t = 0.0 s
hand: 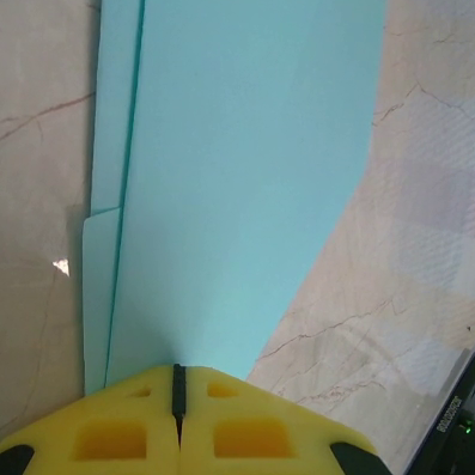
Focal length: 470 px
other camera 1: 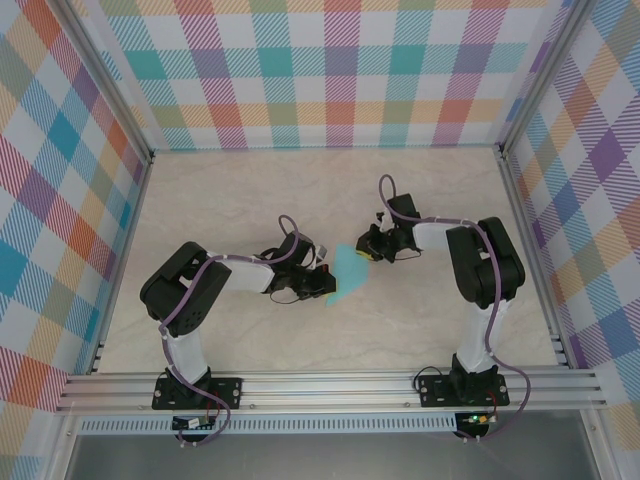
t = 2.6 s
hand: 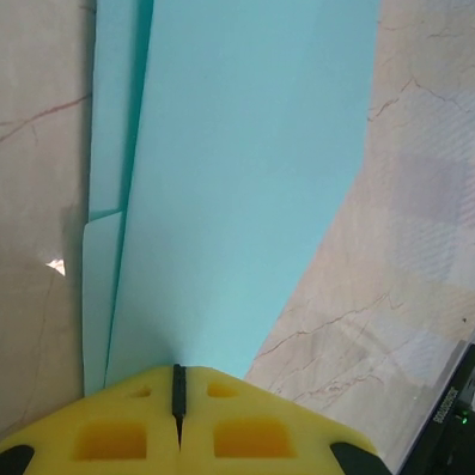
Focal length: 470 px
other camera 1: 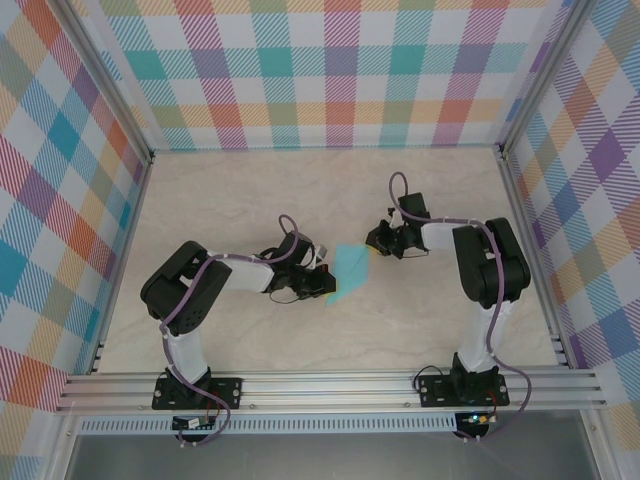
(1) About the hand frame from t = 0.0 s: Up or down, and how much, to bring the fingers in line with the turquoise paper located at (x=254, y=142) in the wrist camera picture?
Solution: Up by 4.4 centimetres.
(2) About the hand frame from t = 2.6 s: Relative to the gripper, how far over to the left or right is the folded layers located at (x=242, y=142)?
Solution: Right by 1.2 centimetres.
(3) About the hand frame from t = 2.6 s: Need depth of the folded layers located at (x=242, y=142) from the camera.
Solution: 9.2 centimetres.
